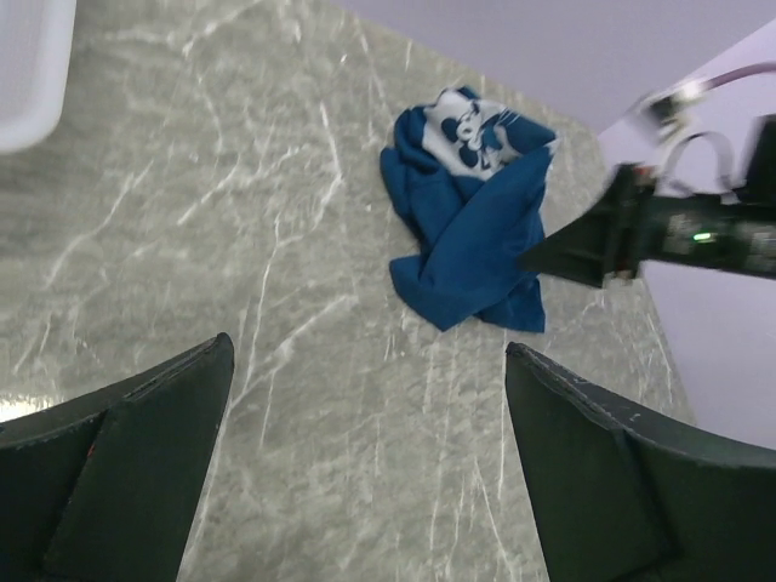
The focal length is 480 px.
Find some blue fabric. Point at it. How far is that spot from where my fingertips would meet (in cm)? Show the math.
Where the fingertips would meet: pixel (367, 350), depth ~ 14.9 cm
Blue fabric: pixel (464, 166), depth ~ 51.9 cm
Forward = object depth - fingertip depth = 51.9 - 14.9 = 37.0 cm
Right of the fingertips ~ 9.2 cm
Down from the fingertips ~ -15.7 cm
Distance = sqrt(forward**2 + right**2 + down**2) = sqrt(37.0**2 + 9.2**2 + (-15.7)**2) = 41.2 cm
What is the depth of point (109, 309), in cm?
32.3
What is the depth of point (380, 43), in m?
0.618
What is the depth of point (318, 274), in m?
0.434
